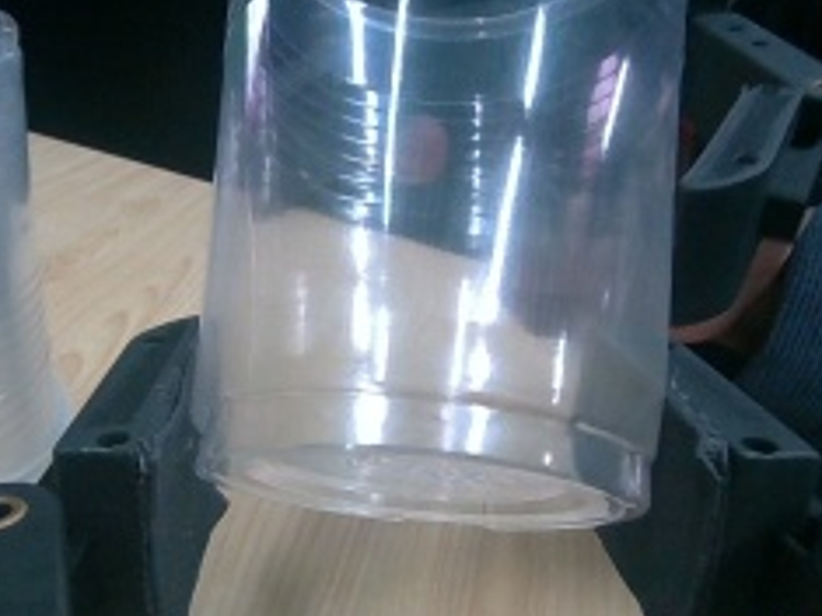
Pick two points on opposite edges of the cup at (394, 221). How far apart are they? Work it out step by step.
Actual size ≈ 5.0 cm
Edge pixels: (216, 212), (671, 235)
Size in the image = √((671 - 216)² + (235 - 212)²) = 456 px
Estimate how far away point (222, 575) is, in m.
0.28
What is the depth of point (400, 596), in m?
0.28
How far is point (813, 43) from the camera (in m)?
0.15
